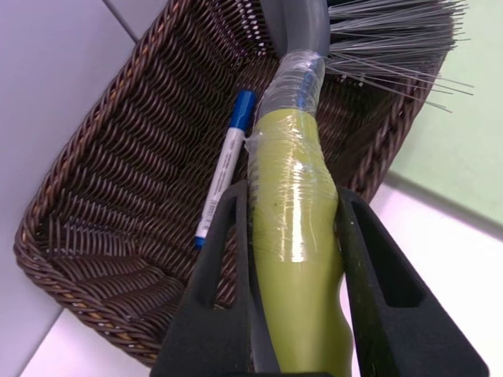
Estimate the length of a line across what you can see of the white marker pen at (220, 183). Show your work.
Actual size ≈ 14.6 cm
Opposite edges: (201, 247), (249, 90)
Apparent size = sqrt((249 - 201)^2 + (247 - 90)^2) = 164 px
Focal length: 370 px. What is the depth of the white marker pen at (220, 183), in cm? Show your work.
Distance from the camera = focal length * actual size / apparent size = 370 * 14.6 / 164 = 32.9 cm
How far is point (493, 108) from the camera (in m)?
0.318
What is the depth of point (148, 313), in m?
0.251
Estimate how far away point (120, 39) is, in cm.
26.2
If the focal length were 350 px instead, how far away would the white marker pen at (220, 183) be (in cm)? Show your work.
Distance from the camera = focal length * actual size / apparent size = 350 * 14.6 / 164 = 31.2 cm
